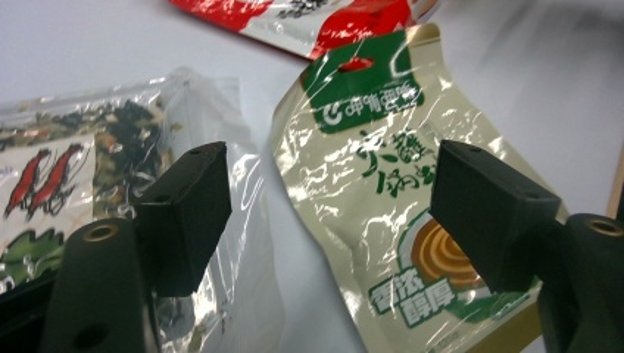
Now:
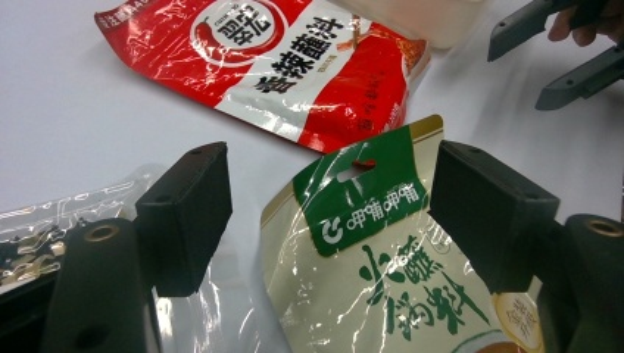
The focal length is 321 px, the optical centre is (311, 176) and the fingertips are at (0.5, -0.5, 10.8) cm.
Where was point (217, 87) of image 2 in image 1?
[242, 17]
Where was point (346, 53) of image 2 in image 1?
out of view
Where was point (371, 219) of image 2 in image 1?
[368, 109]
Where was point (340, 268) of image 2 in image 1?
[339, 144]
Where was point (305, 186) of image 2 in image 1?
[311, 78]
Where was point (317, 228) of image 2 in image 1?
[319, 110]
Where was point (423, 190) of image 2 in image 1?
[418, 90]
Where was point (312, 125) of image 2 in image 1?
[322, 42]
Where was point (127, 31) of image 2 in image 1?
out of view
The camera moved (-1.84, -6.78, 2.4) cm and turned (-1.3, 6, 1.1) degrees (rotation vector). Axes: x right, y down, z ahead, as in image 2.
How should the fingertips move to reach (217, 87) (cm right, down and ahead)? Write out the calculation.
In image 1: (242, 17)
Lens distortion: small
With the camera's turn undone = (242, 17) rotated by (1.3, -6, -1.1) degrees = (202, 5)
Parallax in y = 5 - 87 = -82 px
Pixels from centre = 5 - 176 = -171 px
Depth = (focal length * move down - pixels from centre * move ahead) / parallax = (321 * (-6.78) - (-171) * 2.4) / (-82) = (-2176.38 - (-410.4)) / (-82) = -1765.98 / (-82) = 21.5 cm
Right of the camera = (x - centre x) * depth / focal length = (217 - 311) * 21.5 / 321 = -6.3 cm
Down from the camera = (y - centre y) * depth / focal length = (87 - 176) * 21.5 / 321 = -6.0 cm
Offset = (right, down, depth) - fingertips = (-6.3, -6.0, 21.5) - (0.5, -0.5, 10.8) = (-6.8, -5.5, 10.7) cm
Would closing now pinch that exact spot? no
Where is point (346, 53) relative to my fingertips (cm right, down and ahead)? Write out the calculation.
In image 1: out of view, so can't triangulate
Depth: about 24.3 cm
Right of the camera = (x - centre x) * depth / focal length = (346 - 311) * 24.3 / 321 = 2.6 cm
Down from the camera = (y - centre y) * depth / focal length = (53 - 176) * 24.3 / 321 = -9.3 cm
Offset = (right, down, depth) - fingertips = (2.6, -9.3, 24.3) - (0.5, -0.5, 10.8) = (2.1, -8.8, 13.5) cm
Would closing now pinch that exact spot? no
